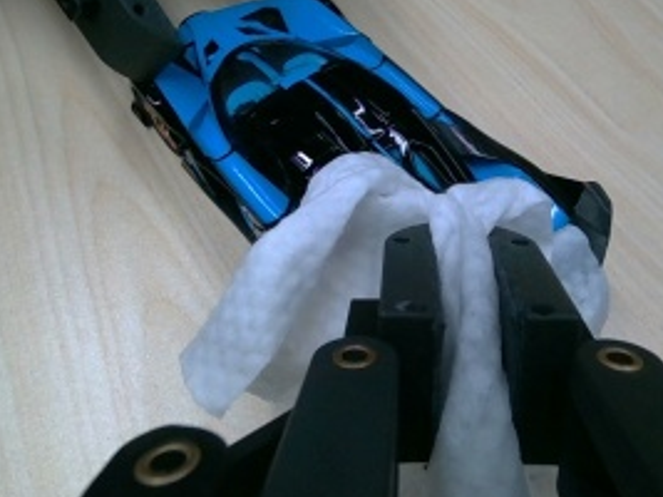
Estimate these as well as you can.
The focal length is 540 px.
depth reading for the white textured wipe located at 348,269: 9.2 cm
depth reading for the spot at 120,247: 15.8 cm
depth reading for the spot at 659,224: 15.7 cm
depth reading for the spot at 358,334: 7.7 cm
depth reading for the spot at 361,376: 6.3 cm
